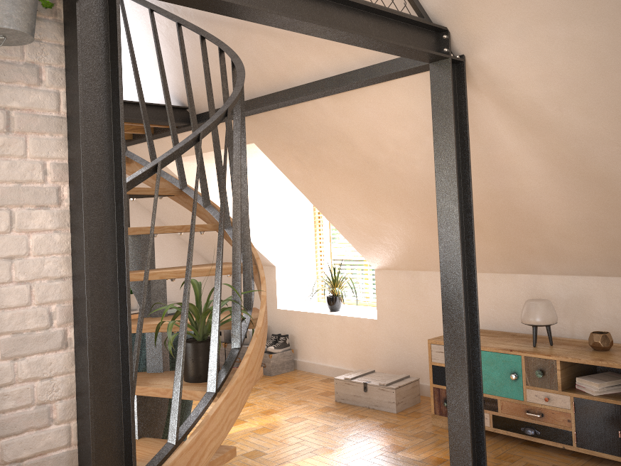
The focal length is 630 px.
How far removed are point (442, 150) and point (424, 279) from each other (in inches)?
95.3

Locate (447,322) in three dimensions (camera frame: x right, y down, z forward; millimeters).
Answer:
(701, 459, 3233)

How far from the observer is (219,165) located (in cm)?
363

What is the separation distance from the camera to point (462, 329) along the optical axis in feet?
10.4

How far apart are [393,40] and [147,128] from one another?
180 cm

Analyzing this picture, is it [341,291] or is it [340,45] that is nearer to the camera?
[340,45]

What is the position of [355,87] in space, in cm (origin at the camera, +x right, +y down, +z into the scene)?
(27, -88, 374)

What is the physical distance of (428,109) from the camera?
369 centimetres

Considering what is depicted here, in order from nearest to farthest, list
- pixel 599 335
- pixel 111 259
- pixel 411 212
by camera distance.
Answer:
pixel 111 259, pixel 599 335, pixel 411 212

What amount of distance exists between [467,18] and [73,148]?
202 cm

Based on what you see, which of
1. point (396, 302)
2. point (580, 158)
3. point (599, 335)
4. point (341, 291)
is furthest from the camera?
point (341, 291)

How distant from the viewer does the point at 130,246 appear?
346 cm

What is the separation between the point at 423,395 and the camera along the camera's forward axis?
5510 mm

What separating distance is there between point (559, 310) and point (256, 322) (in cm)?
262

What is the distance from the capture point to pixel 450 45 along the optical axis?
10.5ft

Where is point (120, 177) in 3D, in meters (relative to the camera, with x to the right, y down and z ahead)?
(-0.59, -0.17, 1.96)

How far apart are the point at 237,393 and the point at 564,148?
7.28 feet

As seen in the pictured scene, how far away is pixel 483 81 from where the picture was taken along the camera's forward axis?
3.31m

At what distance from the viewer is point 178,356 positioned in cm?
242

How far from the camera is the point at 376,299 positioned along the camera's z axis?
19.3 feet

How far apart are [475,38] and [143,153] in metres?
3.83

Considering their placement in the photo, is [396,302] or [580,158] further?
[396,302]

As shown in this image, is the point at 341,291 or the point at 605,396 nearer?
the point at 605,396
